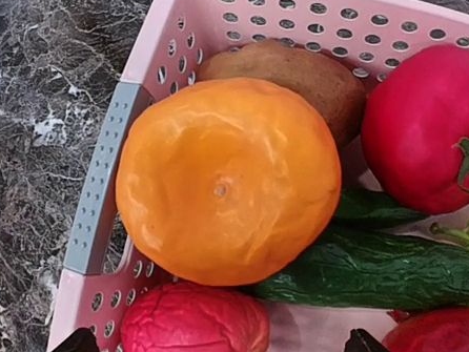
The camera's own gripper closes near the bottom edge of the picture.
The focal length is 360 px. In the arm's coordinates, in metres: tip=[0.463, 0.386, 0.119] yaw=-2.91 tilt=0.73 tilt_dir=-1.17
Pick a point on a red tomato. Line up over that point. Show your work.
Red tomato: pixel (446, 104)
Spot straight below the gripper: (238, 327)
Error right in the picture ≈ 0.086 m
Error up in the picture ≈ 0.081 m
Picture right, in the arm's axes = (cos(yaw), sin(yaw)) = (cos(-2.91), sin(-2.91)) = (-0.973, -0.230)
Picture up, in the arm's axes = (-sin(yaw), cos(yaw)) = (0.230, -0.973)
Move = error right × picture right + error up × picture up = 0.086 × (-0.973, -0.230) + 0.081 × (0.230, -0.973) = (-0.065, -0.099) m
New position = tip + move = (0.463, 0.386) + (-0.065, -0.099) = (0.398, 0.287) m
Distance to move = √((-0.065)² + (-0.099)²) = 0.118 m
Lined up already (within 0.02 m)? 0.118 ≥ 0.02, so no
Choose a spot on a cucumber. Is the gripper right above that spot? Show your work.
Cucumber: pixel (360, 268)
Spot straight below the gripper: (238, 327)
Error right in the picture ≈ 0.051 m
Error up in the picture ≈ 0.022 m
Picture right, in the arm's axes = (cos(yaw), sin(yaw)) = (cos(-2.91), sin(-2.91)) = (-0.973, -0.230)
Picture up, in the arm's axes = (-sin(yaw), cos(yaw)) = (0.230, -0.973)
Move = error right × picture right + error up × picture up = 0.051 × (-0.973, -0.230) + 0.022 × (0.230, -0.973) = (-0.045, -0.033) m
New position = tip + move = (0.463, 0.386) + (-0.045, -0.033) = (0.418, 0.353) m
Distance to move = √((-0.045)² + (-0.033)²) = 0.056 m
Lined up (within 0.02 m)? 0.056 ≥ 0.02, so no
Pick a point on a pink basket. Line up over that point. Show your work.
Pink basket: pixel (205, 13)
Spot straight below the gripper: (238, 327)
Error right in the picture ≈ -0.014 m
Error up in the picture ≈ 0.147 m
Picture right, in the arm's axes = (cos(yaw), sin(yaw)) = (cos(-2.91), sin(-2.91)) = (-0.973, -0.230)
Picture up, in the arm's axes = (-sin(yaw), cos(yaw)) = (0.230, -0.973)
Move = error right × picture right + error up × picture up = -0.014 × (-0.973, -0.230) + 0.147 × (0.230, -0.973) = (0.047, -0.140) m
New position = tip + move = (0.463, 0.386) + (0.047, -0.140) = (0.510, 0.246) m
Distance to move = √(0.047² + (-0.140)²) = 0.148 m
Lined up already (within 0.02 m)? 0.148 ≥ 0.02, so no
